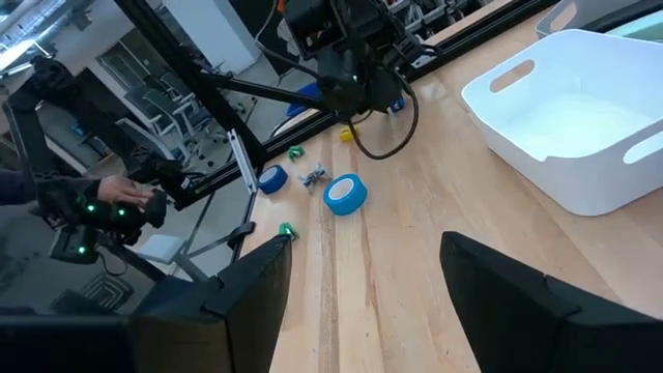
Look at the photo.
Query: Looking at the picture, what's the actual width of the blue tape roll at (346, 192)? In inches, please.
Result: ~2.3 inches
Query: Next: the blue tape roll at (346, 192) or the white bin at (572, 123), which is closer to the camera?
Result: the white bin
